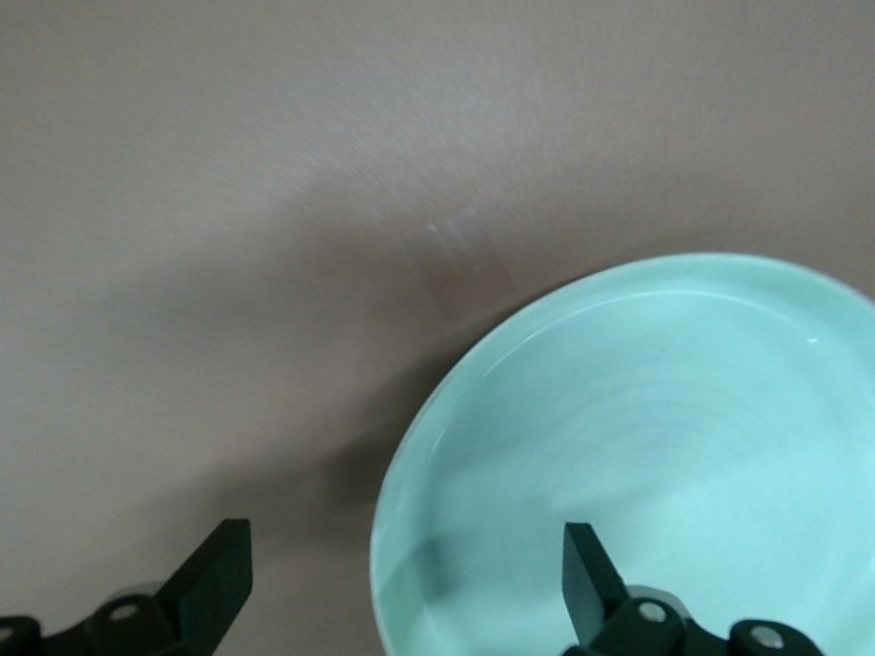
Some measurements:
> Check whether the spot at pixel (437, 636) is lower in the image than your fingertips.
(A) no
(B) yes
(B)
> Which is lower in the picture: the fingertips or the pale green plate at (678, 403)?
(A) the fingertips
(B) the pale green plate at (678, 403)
(A)
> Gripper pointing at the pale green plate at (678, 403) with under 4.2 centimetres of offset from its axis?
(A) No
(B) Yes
(A)
